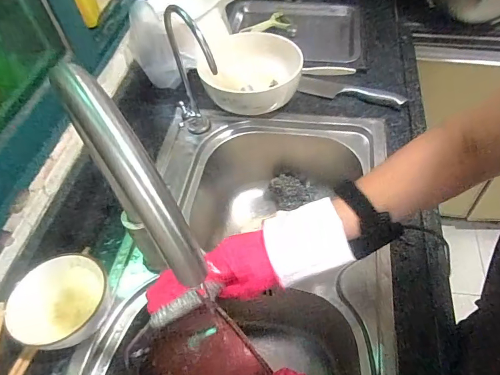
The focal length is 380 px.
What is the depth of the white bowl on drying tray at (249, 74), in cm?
69.6
